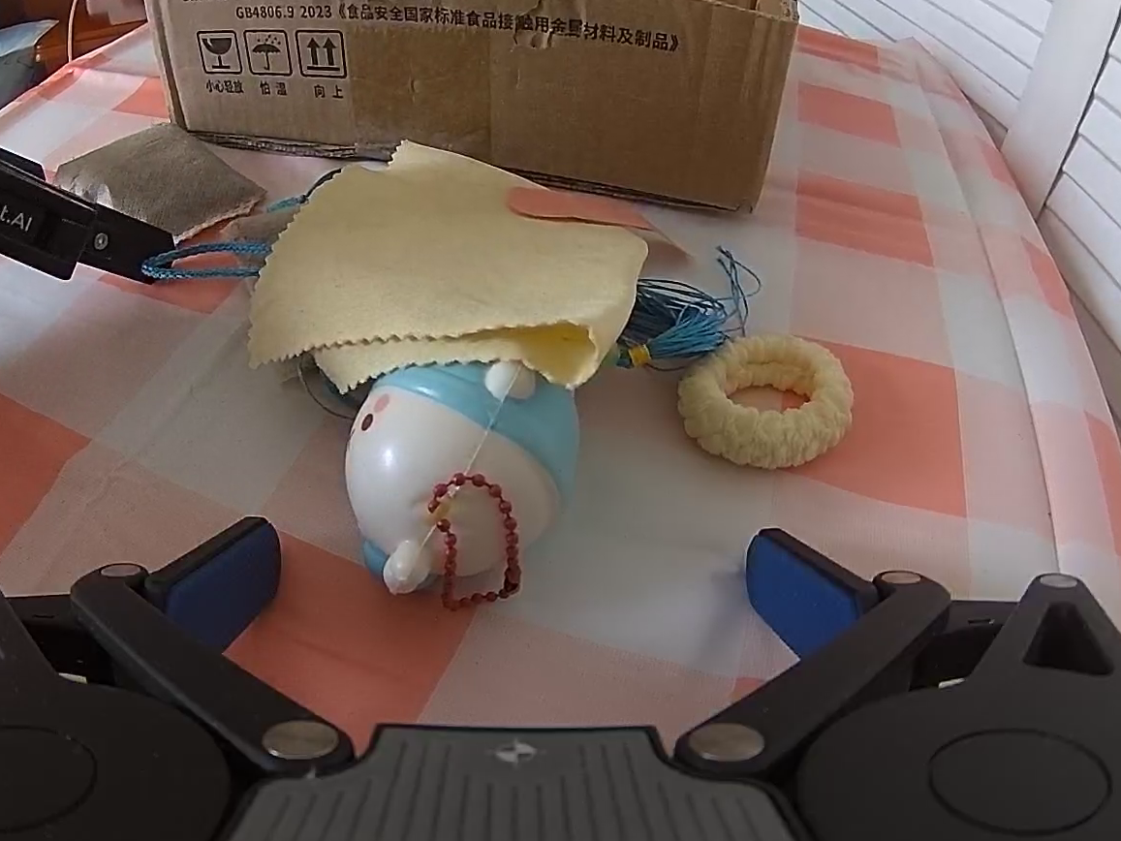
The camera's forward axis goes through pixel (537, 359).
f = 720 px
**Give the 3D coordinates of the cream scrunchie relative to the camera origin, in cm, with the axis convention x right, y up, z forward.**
(5.9, -1.8, 16.1)

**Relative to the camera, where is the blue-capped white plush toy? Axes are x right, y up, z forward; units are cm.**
(-1.0, -1.6, 12.1)

